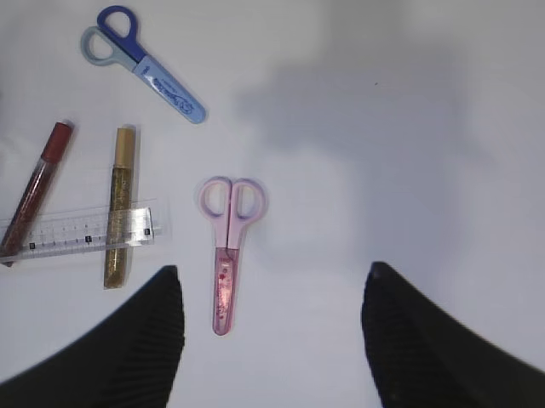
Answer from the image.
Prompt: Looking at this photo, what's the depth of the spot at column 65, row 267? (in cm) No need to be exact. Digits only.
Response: 36

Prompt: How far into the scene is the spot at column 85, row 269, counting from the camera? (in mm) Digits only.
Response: 353

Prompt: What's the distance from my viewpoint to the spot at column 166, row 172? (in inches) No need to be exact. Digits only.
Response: 13

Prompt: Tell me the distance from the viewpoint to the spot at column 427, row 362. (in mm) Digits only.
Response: 76

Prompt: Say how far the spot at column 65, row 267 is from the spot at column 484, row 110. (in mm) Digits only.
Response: 353

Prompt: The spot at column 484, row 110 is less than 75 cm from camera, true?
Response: Yep

